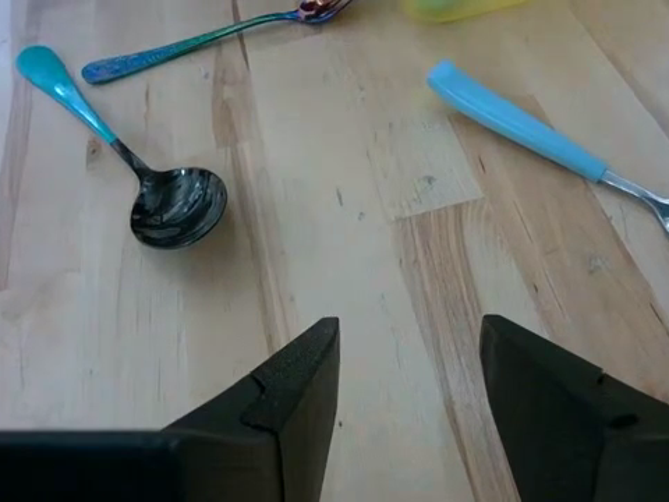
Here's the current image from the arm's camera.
**Question:** If the teal-handled spoon near x=144, y=176 were picked up and set down at the blue-handled spoon near x=556, y=145, which way would it have moved across the image: left or right?
**Answer:** right

**Question:** Would a 200 mm advance of the gripper push its fingertips past the spot where they're even with the teal-handled spoon near x=144, y=176? Return a boolean.
**Answer:** True

**Question:** Would the fingertips overshoot the blue-handled spoon near x=556, y=145 if the gripper advanced 49 mm? Return a boolean.
**Answer:** False

